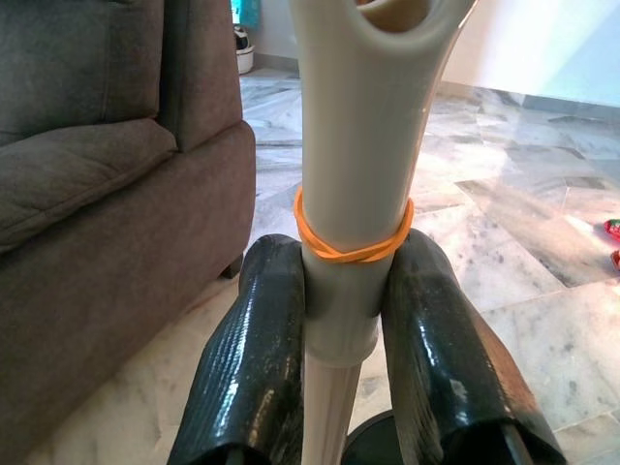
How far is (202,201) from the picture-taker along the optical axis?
81.9 cm

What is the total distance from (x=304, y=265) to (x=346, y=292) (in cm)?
1.0

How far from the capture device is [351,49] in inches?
2.41

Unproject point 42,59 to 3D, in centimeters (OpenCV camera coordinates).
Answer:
(-42.3, -26.8, 62.2)

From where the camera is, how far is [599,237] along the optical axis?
1291mm

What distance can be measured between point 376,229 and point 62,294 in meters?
0.66

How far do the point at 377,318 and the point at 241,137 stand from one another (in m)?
0.83

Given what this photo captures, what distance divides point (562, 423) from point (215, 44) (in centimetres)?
102.6

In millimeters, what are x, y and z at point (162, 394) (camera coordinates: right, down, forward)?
(-323, 355, 852)

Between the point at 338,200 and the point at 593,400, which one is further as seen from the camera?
the point at 593,400

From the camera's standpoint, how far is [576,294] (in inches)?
42.87

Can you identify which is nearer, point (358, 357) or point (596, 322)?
point (358, 357)

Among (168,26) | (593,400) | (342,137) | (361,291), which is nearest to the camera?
(342,137)

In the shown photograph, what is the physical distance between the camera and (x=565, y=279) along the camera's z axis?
113.4cm

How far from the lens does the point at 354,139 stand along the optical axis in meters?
0.06

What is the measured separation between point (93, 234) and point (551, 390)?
96.3 cm

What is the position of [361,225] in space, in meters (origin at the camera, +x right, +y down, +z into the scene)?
(0.009, -0.001, 0.069)

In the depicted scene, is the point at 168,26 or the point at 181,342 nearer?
the point at 168,26

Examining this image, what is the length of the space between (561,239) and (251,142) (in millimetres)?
1048

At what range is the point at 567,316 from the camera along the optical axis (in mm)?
1028

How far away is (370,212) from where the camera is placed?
6.8cm

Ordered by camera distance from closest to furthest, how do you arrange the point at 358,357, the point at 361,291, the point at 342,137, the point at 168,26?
the point at 342,137 < the point at 361,291 < the point at 358,357 < the point at 168,26

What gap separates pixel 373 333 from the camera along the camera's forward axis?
0.323ft
